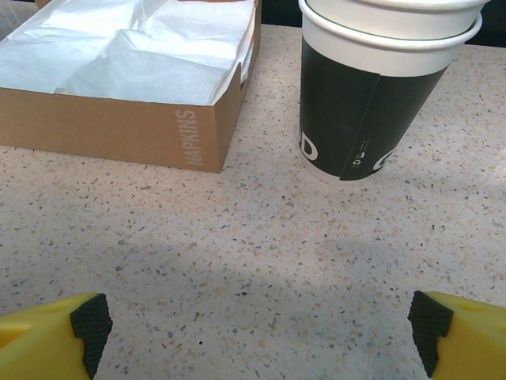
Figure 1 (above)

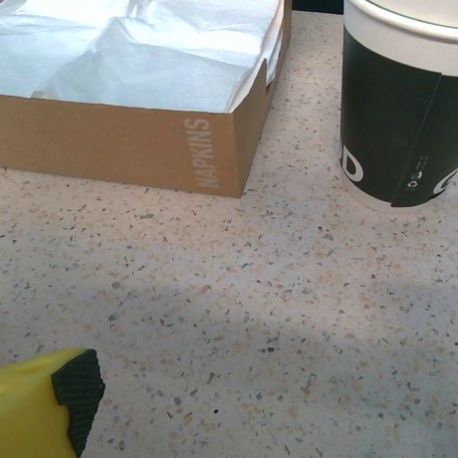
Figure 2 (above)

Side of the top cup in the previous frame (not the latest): right.
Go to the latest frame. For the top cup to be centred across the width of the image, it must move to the left.
